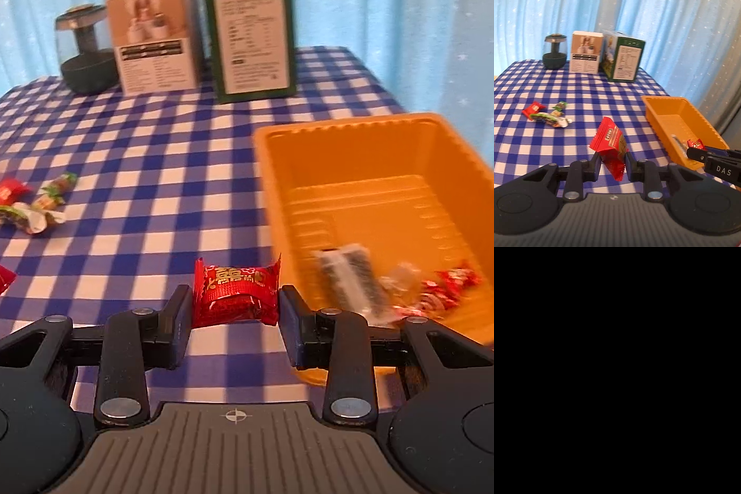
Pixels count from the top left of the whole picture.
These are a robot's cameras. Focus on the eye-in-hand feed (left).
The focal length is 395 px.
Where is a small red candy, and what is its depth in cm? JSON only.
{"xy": [236, 294], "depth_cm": 13.8}
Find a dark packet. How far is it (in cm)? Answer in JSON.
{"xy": [350, 276], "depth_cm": 29.3}
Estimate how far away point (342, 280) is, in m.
0.292
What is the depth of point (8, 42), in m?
1.005
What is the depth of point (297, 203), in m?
0.400
